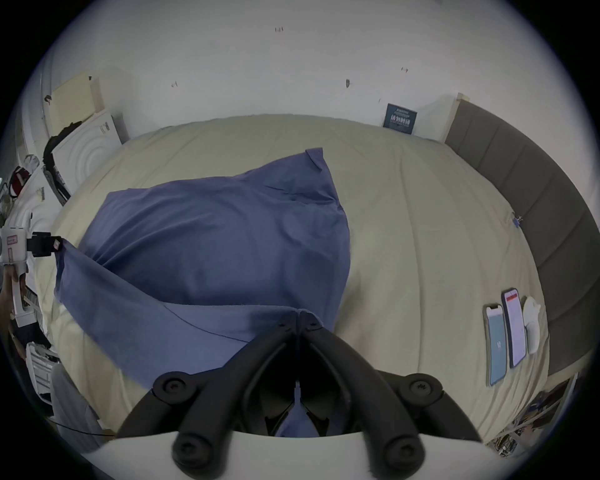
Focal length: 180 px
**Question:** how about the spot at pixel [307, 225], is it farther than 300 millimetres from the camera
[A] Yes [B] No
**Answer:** [B] No

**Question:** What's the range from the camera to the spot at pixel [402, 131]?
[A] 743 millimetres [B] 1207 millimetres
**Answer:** [A] 743 millimetres

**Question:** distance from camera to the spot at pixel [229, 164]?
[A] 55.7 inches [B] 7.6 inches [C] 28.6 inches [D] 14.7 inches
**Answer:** [D] 14.7 inches

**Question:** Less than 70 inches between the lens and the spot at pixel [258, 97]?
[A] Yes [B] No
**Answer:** [A] Yes

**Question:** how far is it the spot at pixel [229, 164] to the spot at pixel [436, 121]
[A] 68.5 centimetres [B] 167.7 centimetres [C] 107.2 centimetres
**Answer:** [C] 107.2 centimetres

